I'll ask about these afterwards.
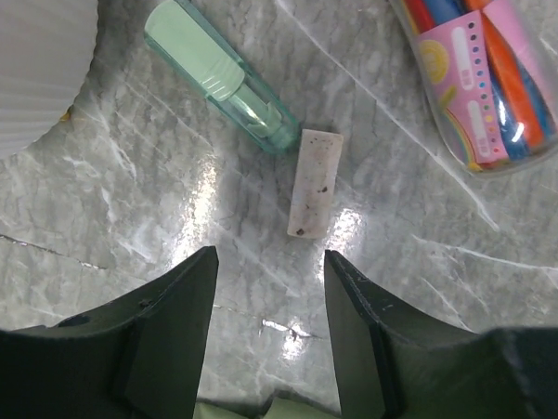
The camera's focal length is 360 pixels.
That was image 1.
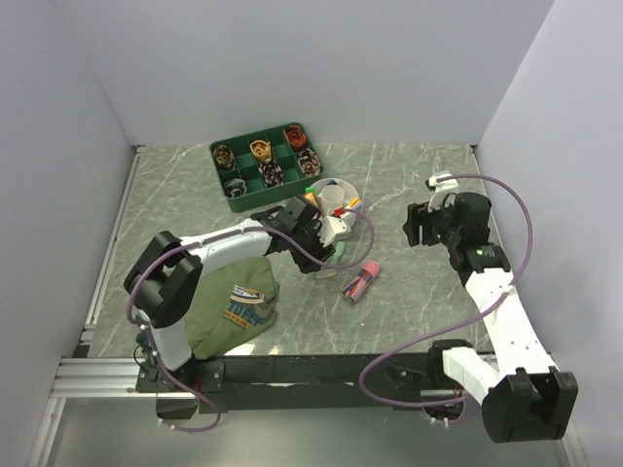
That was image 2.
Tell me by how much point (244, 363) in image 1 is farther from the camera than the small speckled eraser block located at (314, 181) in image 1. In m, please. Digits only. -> 0.035
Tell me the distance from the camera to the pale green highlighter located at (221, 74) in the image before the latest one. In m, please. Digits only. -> 0.168
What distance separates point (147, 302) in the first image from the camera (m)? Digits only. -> 0.088
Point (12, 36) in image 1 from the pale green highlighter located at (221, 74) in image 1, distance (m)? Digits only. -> 0.081
